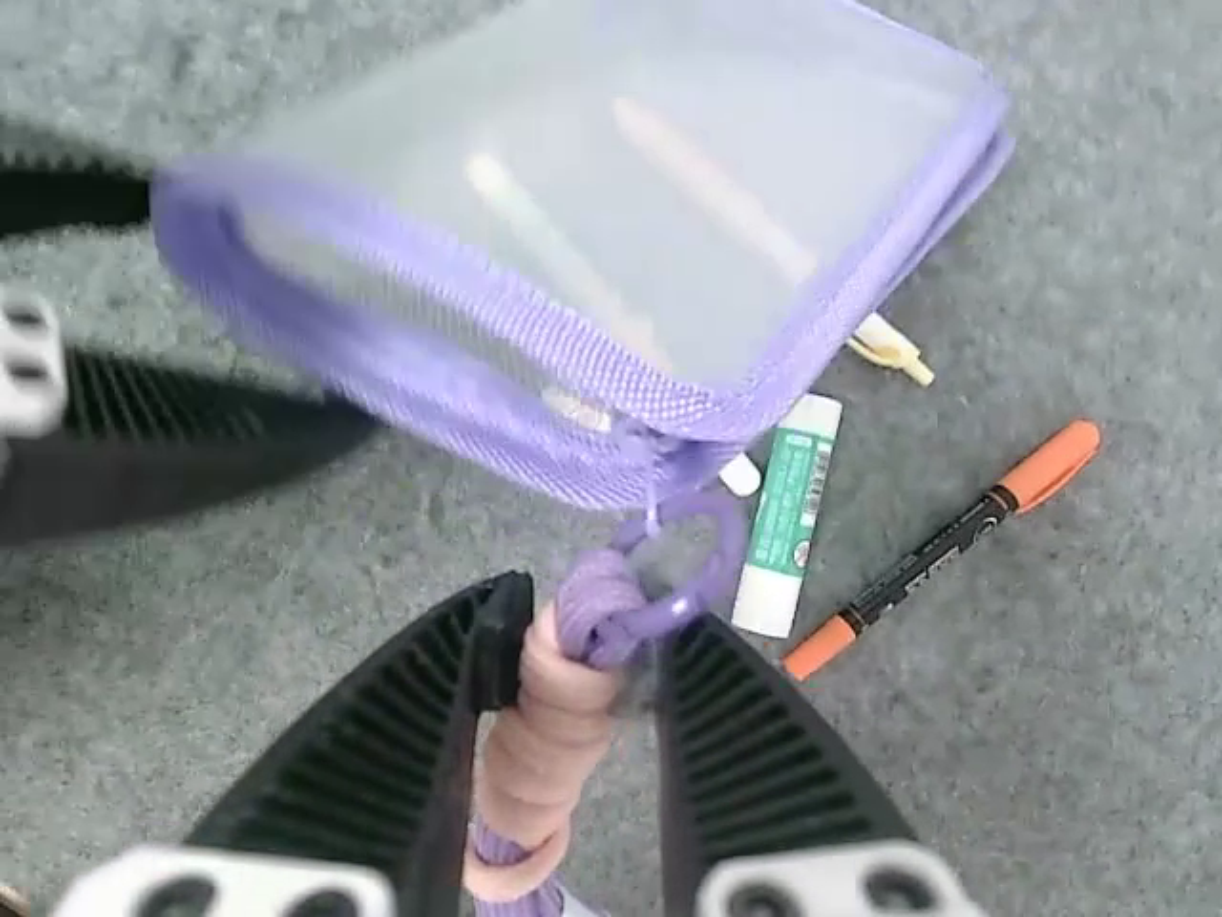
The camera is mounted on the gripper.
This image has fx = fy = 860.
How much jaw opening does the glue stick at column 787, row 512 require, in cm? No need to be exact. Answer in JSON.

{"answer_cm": 2}

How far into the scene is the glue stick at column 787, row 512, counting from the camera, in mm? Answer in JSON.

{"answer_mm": 296}

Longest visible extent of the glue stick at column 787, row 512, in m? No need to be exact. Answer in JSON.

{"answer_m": 0.08}

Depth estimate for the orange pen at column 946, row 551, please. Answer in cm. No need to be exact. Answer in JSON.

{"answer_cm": 30}

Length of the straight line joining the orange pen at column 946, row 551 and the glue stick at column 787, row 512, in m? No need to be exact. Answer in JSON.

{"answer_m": 0.06}

